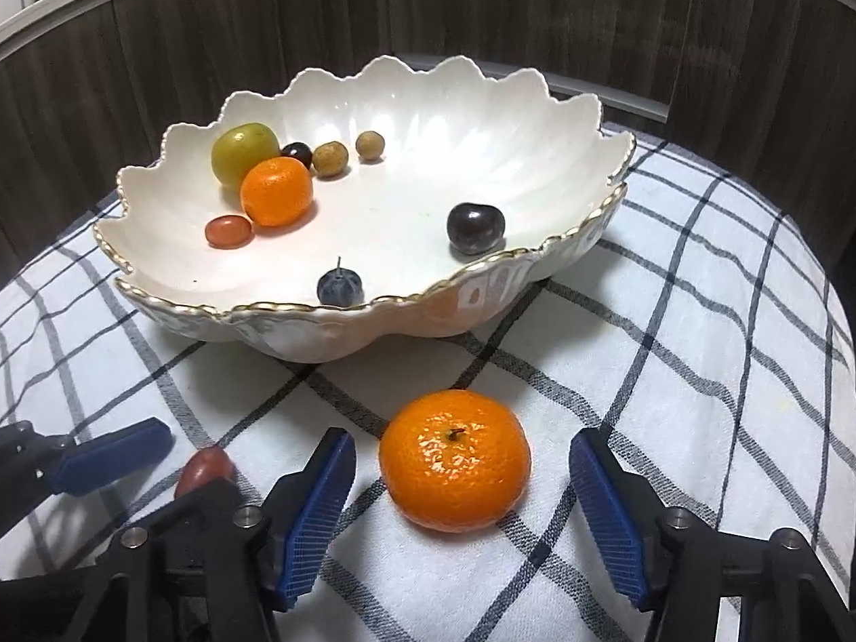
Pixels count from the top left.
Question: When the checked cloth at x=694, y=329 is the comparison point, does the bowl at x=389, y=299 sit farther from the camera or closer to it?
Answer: Closer

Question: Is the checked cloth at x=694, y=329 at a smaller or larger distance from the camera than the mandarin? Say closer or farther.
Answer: Farther

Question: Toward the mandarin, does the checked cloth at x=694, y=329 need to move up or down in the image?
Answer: Down

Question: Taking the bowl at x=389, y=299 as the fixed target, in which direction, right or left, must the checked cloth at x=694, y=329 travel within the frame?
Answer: Left

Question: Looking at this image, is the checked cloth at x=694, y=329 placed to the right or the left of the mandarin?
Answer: Right

